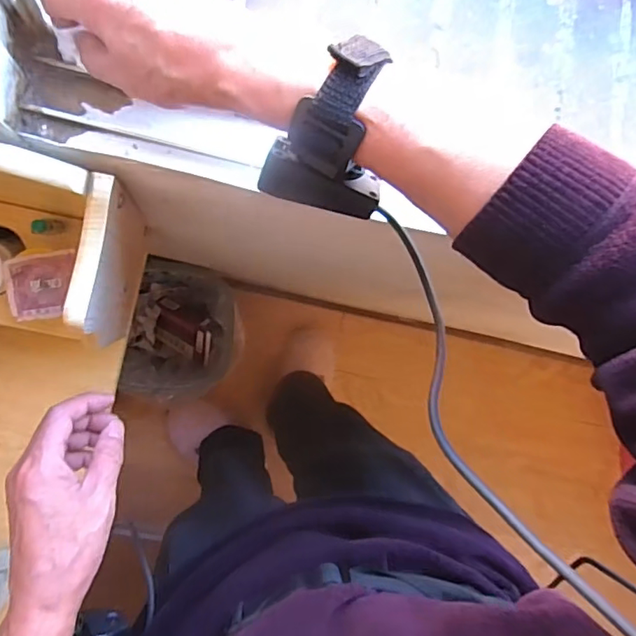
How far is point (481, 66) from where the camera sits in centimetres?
40.4

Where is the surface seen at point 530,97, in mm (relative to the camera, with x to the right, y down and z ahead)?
(157, -168, 411)

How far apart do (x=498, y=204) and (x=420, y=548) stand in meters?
0.287

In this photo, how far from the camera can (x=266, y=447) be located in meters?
1.215

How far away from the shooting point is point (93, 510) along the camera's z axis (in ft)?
1.178

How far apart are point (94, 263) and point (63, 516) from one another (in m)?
0.163

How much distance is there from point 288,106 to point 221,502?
52.6 centimetres

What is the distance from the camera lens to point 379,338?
1.298 metres

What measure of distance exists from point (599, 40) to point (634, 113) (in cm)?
6.4

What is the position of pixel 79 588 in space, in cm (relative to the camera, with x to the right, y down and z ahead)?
(-15.2, 16.9, 34.7)

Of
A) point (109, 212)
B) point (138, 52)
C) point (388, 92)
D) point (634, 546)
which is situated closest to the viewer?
point (634, 546)

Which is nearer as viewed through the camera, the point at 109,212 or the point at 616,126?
the point at 109,212

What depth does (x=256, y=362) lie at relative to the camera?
1.247m

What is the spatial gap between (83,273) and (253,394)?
917mm

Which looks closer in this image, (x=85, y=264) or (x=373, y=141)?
(x=373, y=141)

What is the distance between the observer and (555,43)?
420 millimetres

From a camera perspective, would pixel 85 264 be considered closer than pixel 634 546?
No

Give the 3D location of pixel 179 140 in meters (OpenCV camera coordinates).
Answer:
(-0.093, -0.119, 0.343)

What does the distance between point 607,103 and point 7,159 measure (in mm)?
431

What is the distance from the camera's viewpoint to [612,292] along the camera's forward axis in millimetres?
234

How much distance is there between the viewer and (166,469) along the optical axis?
3.996 feet

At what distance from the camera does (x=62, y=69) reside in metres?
0.321

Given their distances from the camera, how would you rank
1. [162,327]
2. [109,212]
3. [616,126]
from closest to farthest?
[109,212] < [616,126] < [162,327]
